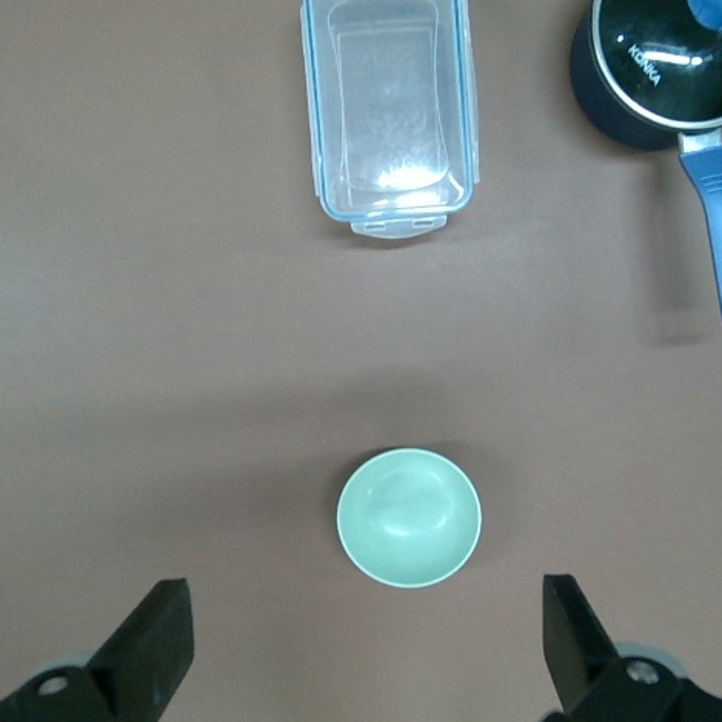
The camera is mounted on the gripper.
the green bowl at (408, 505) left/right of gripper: right
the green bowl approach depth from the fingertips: 0.424 metres
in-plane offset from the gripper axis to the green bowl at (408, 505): 0.016 metres right, 0.126 metres down
